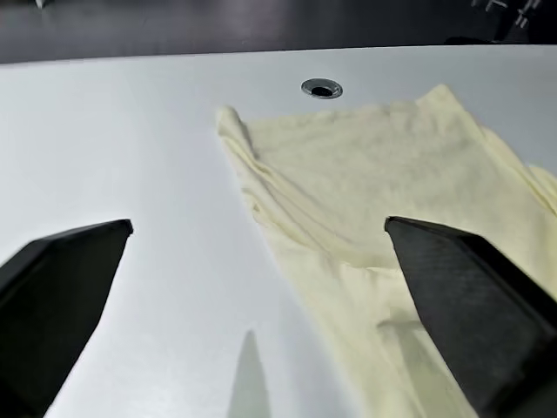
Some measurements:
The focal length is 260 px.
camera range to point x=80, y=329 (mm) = 74
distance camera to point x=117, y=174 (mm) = 269
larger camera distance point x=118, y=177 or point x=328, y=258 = point x=118, y=177
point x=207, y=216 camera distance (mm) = 237
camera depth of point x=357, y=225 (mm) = 235
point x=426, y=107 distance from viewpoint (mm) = 376
